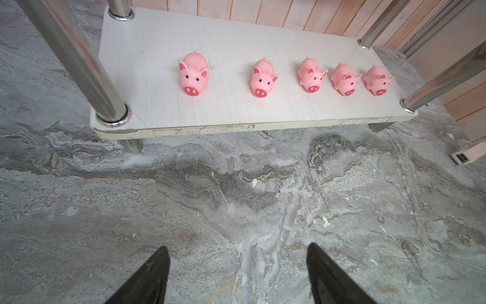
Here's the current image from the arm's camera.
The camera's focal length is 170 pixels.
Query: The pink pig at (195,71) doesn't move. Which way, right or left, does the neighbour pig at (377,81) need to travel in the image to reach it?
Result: Left.
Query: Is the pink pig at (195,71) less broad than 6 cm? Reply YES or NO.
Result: YES.
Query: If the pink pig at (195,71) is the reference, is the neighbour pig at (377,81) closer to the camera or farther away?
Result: Farther.
